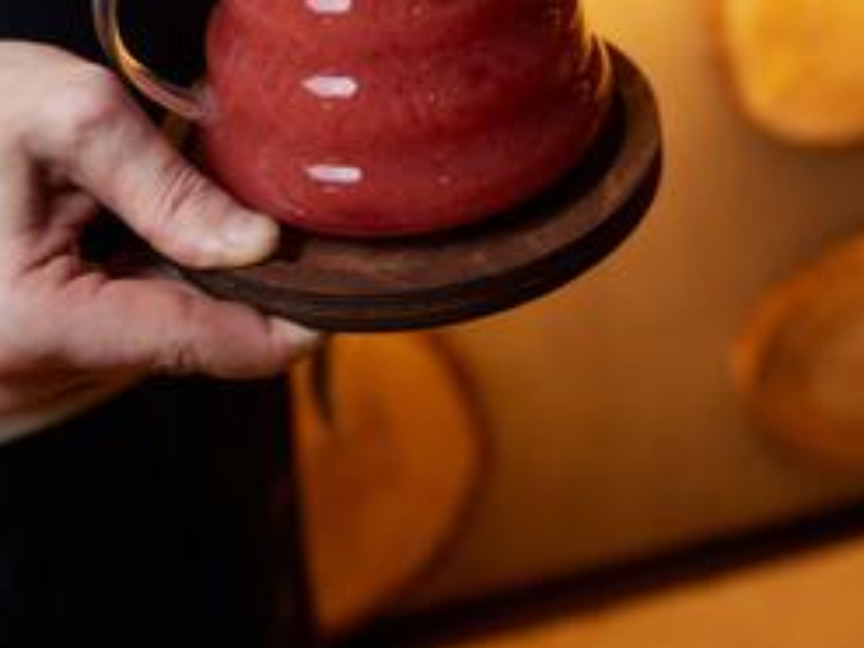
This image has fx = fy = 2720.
How far does the wooden serving tray @ x=473, y=250 lie from the point of view of this shot in cm? Somewhere near 77.3 centimetres.
